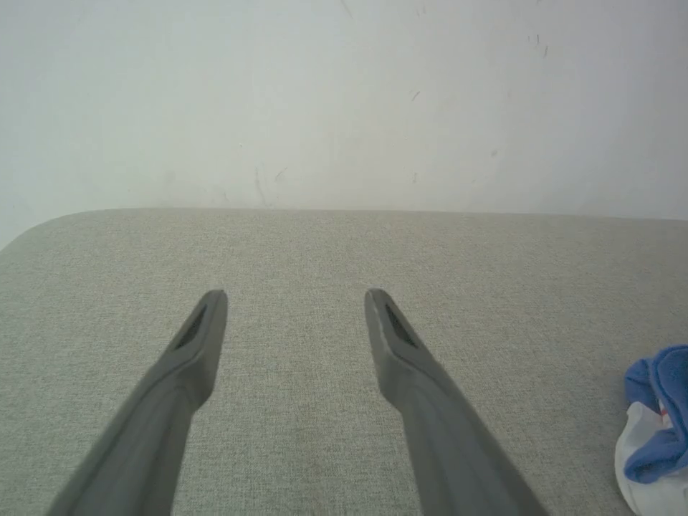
- How far is it from point [129, 138] over to point [591, 107]?
[A] 29.1 inches
[B] 55.8 inches
- A
- What is the depth value of point [318, 446]?
[A] 7.9 inches
[B] 15.1 inches
- A
- I need to know: is point [542, 186] nearer the camera than point [137, 124] is?
[A] No
[B] Yes
- A
- So how far away from us is point [129, 138] in this picture?
[A] 43.7 inches
[B] 9.6 inches
[C] 20.5 inches
[D] 4.5 inches
- C
- distance camera point [517, 107]
[A] 10.3 inches
[B] 4.7 inches
[C] 2.2 inches
[D] 22.6 inches
- D
- what is distance of point [355, 191] to the camera
[A] 24.7 inches
[B] 15.3 inches
- A
- Give the depth of point [591, 107] relative to the camera.
[A] 23.3 inches
[B] 44.3 inches
- A
- What's the as-the-crow-flies distance from point [517, 107] to point [318, 446]?
[A] 22.9 inches
[B] 13.1 inches
- A
